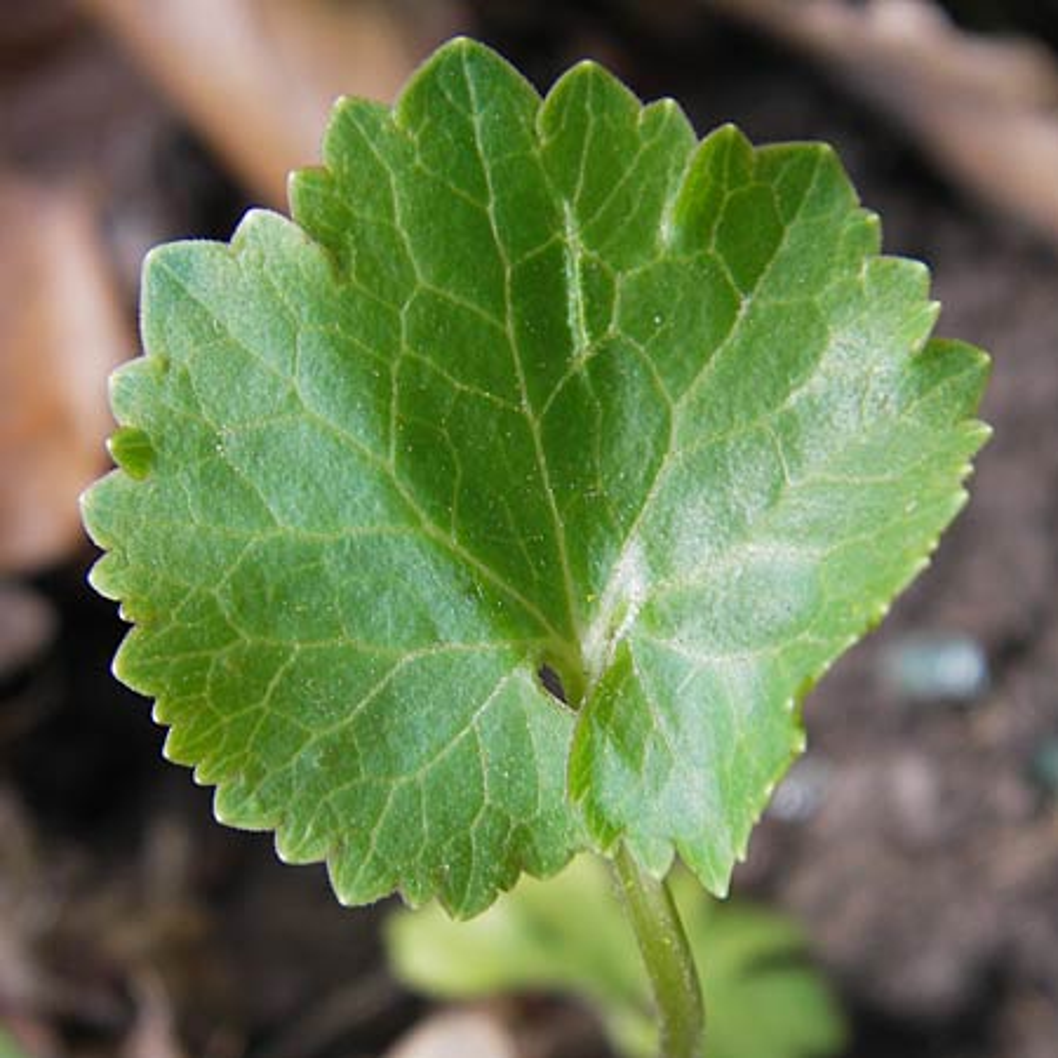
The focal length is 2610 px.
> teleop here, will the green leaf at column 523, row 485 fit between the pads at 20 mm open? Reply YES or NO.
NO
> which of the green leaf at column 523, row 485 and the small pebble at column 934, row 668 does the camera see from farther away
The small pebble
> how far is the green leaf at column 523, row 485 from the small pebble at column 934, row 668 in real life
69 mm
